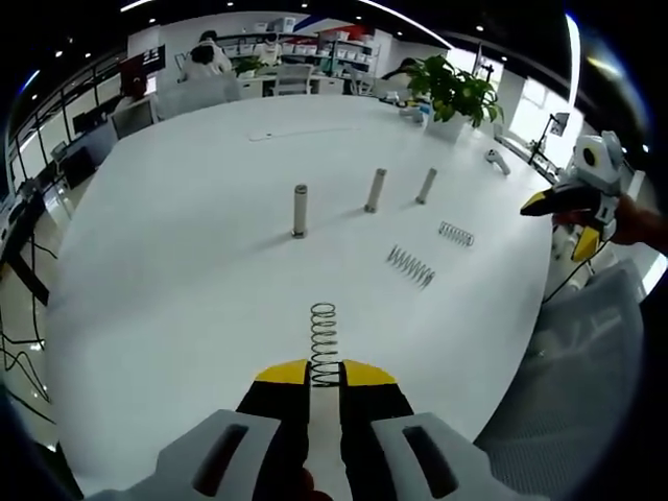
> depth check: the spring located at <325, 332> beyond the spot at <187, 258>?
no
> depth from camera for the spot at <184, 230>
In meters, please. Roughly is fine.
0.22 metres
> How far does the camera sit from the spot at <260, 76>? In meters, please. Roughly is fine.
2.14 metres
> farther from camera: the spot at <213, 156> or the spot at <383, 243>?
the spot at <213, 156>
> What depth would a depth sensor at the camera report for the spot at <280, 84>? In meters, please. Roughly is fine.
2.11 metres
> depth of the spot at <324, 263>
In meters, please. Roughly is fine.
0.21 metres
